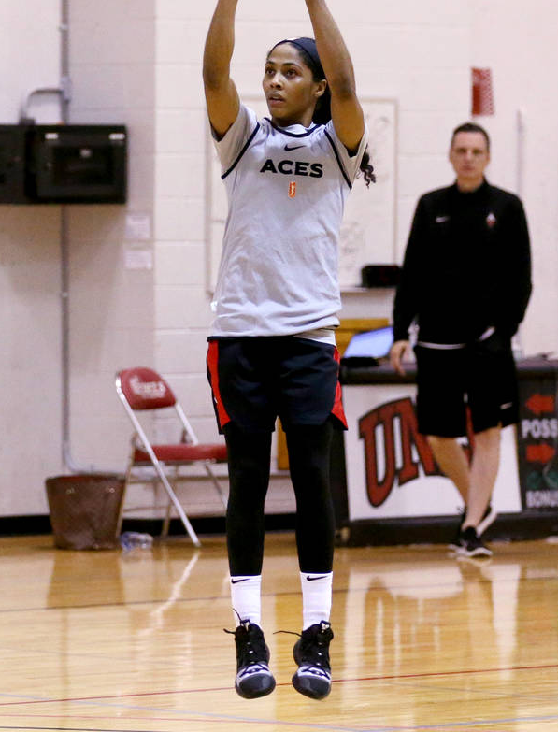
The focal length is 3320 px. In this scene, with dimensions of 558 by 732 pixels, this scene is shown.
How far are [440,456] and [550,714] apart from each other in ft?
25.1

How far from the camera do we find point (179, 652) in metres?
10.8

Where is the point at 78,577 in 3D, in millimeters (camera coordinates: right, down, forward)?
(-930, 982, 15433)

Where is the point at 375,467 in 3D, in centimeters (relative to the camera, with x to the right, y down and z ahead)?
(50, 53, 1735)

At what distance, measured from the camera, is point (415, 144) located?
19987 mm

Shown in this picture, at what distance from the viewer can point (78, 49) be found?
19.3m

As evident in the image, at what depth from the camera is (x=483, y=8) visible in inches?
839

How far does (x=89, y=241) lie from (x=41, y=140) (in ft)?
2.80

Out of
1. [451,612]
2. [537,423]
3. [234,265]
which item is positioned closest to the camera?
[234,265]

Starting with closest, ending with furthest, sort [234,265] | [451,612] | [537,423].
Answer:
[234,265]
[451,612]
[537,423]

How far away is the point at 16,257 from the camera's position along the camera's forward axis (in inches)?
757

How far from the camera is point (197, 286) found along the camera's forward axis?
62.8ft

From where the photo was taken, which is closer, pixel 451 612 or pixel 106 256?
pixel 451 612

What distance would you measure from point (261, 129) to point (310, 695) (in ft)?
4.81

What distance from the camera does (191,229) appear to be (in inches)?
754

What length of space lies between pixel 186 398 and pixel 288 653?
28.0 ft

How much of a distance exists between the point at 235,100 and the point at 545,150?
13.6 m

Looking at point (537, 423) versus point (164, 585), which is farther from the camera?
point (537, 423)

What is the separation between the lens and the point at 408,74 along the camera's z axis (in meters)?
19.9

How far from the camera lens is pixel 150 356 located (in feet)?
62.5

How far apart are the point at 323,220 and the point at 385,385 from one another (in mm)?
9215

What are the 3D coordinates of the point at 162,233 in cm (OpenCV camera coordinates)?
(-67, -76, 1909)

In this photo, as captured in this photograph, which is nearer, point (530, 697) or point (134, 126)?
point (530, 697)
